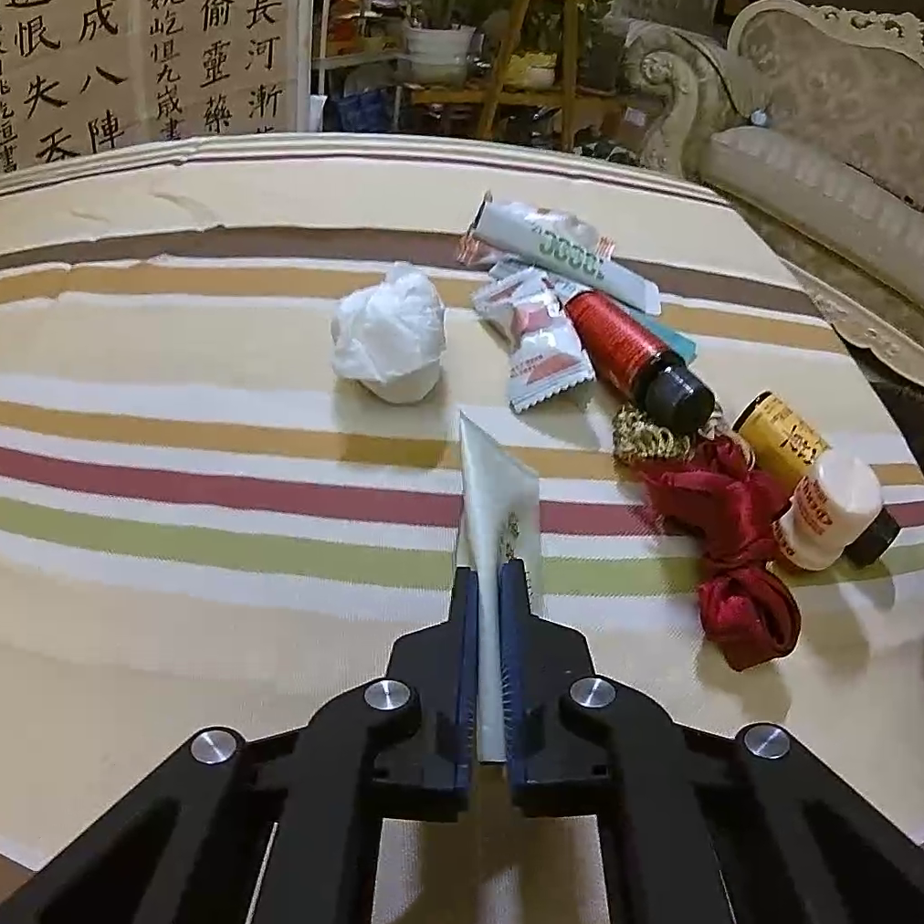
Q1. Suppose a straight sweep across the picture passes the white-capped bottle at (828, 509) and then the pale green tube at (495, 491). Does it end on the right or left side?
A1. left

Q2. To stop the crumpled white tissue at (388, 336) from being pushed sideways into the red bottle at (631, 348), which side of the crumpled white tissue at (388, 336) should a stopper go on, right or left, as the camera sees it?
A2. right

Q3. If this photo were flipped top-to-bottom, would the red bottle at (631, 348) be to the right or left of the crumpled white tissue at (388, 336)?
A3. right

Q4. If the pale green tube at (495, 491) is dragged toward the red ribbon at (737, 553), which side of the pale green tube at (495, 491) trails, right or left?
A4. left

